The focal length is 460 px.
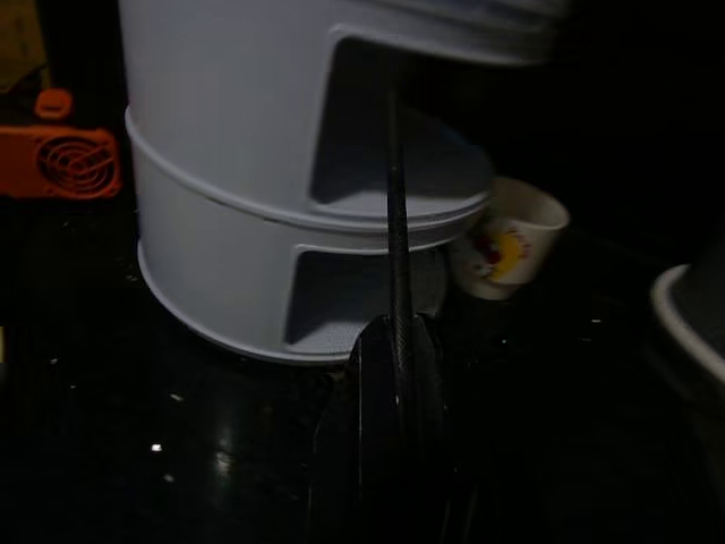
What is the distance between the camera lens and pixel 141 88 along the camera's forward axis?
23.2 cm

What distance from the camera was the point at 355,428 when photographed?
0.235 feet

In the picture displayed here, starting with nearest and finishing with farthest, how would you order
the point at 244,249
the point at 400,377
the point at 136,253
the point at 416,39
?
1. the point at 400,377
2. the point at 416,39
3. the point at 244,249
4. the point at 136,253

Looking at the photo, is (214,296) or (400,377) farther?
(214,296)

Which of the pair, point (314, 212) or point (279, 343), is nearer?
point (314, 212)

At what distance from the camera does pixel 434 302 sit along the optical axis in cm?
35.0

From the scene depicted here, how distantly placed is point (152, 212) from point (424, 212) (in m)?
0.156

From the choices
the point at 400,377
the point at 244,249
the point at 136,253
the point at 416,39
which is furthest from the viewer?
the point at 136,253

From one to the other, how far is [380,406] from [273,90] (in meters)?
0.150

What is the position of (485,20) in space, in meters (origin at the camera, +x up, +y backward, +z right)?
(0.098, -0.188, 0.050)

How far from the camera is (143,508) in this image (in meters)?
0.212

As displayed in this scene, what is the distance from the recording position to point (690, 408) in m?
0.356

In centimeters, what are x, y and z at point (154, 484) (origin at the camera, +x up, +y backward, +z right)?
(-10.6, -22.1, -10.0)

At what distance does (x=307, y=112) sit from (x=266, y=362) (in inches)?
6.49

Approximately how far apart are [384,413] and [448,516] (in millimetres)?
17

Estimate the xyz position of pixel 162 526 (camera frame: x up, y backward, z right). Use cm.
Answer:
(-11.9, -20.8, -9.0)

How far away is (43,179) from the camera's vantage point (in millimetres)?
346

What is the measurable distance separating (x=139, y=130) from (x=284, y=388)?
0.166m

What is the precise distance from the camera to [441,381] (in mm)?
76

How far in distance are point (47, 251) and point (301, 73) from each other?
244 mm

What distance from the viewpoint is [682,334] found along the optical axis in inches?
13.25

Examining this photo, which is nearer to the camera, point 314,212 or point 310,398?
point 314,212

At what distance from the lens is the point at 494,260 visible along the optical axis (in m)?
0.365
